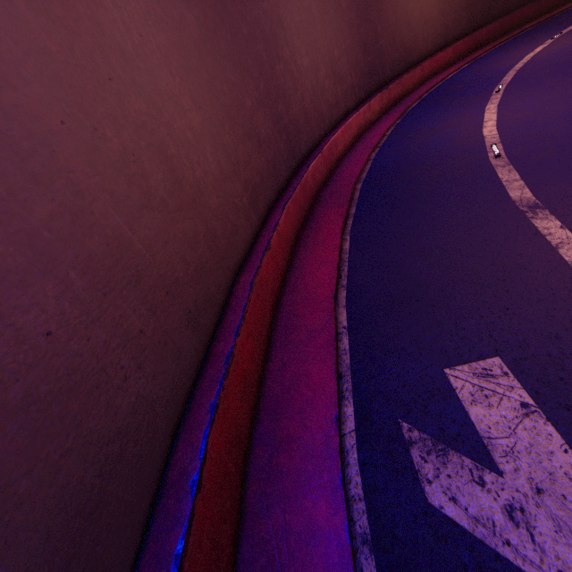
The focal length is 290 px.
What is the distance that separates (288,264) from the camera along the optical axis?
9.22m

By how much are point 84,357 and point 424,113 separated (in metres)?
20.4

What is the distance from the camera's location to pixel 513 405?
433cm

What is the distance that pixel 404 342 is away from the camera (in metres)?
5.80

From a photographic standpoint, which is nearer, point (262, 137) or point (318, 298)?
point (318, 298)

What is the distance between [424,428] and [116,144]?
6.55 meters

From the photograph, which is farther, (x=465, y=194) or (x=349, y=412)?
(x=465, y=194)

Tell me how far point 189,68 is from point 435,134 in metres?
12.0

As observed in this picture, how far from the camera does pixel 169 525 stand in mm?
3424

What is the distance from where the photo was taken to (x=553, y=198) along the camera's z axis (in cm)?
745

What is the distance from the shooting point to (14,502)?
240 centimetres

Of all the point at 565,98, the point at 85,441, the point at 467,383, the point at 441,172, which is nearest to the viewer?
the point at 85,441

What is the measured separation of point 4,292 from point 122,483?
8.06 feet

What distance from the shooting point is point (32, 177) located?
318 centimetres

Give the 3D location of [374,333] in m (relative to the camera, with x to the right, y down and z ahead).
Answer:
(1.92, 1.04, 6.23)

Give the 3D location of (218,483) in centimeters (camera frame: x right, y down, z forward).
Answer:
(-96, 283, 409)

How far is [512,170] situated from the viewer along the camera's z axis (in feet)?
29.9

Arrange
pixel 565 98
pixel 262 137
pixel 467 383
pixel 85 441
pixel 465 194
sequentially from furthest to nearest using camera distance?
pixel 565 98
pixel 262 137
pixel 465 194
pixel 467 383
pixel 85 441

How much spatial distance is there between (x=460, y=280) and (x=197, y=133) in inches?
272

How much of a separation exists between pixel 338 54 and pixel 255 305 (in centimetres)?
1661

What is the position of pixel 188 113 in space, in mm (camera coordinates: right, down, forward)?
(-2192, -3854, 6406)

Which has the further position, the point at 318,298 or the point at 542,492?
the point at 318,298

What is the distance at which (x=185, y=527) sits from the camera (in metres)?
3.36
